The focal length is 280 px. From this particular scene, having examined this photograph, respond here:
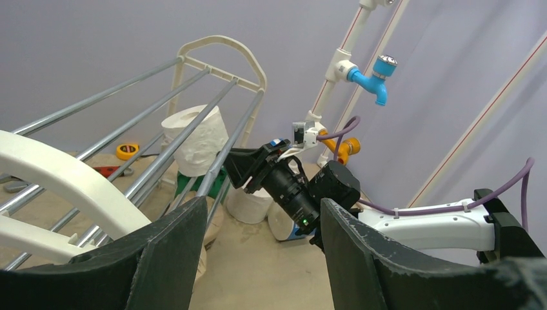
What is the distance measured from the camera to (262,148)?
44.9cm

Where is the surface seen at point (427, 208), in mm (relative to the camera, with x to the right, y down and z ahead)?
(233, 81, 429)

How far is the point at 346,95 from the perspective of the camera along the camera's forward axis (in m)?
0.99

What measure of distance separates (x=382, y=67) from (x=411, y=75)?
61.1cm

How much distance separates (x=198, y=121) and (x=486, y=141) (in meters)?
0.82

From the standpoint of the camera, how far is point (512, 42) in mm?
750

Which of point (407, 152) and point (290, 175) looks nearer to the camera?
point (290, 175)

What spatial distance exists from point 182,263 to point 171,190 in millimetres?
675

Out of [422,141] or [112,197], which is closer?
[112,197]

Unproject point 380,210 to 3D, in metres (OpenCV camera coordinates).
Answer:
(0.169, 0.090, 0.456)

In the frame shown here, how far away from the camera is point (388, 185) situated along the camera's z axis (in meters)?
1.07

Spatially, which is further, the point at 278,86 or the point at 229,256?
the point at 278,86

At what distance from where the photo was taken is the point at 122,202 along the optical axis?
0.534 feet

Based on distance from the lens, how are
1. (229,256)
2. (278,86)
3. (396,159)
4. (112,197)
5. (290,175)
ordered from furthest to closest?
(396,159)
(278,86)
(229,256)
(290,175)
(112,197)

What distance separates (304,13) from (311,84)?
22.1cm

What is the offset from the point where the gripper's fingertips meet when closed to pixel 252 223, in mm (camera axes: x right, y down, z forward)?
(-58, 156, 596)

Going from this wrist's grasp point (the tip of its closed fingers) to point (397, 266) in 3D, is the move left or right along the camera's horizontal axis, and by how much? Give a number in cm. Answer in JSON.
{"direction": "right", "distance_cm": 3.4}

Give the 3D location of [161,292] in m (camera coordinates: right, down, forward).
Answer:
(-0.037, 0.044, 0.089)

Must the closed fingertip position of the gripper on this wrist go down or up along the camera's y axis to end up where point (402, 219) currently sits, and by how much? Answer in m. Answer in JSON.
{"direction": "down", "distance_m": 0.072}

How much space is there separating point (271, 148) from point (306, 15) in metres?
0.50

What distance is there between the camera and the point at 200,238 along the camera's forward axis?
0.440ft

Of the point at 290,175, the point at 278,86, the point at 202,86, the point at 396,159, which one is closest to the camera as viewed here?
the point at 290,175

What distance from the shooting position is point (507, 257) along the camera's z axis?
35.8cm

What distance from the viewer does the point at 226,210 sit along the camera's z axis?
74.8 centimetres

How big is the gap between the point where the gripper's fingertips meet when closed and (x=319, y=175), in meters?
0.29

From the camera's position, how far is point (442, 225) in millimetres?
391

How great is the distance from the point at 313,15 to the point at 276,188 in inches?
21.98
